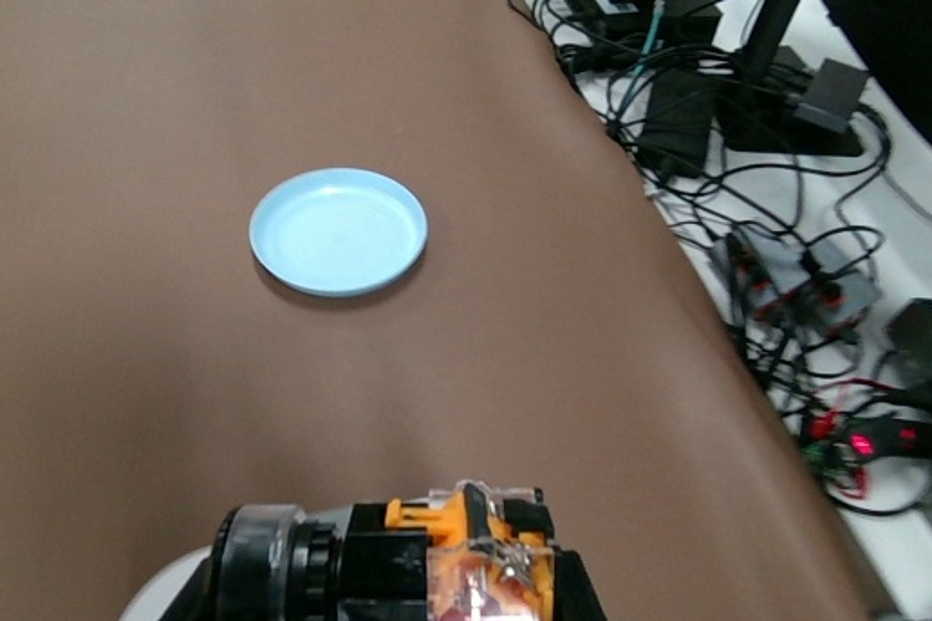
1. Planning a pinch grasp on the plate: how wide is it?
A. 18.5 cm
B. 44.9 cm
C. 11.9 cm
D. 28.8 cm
A
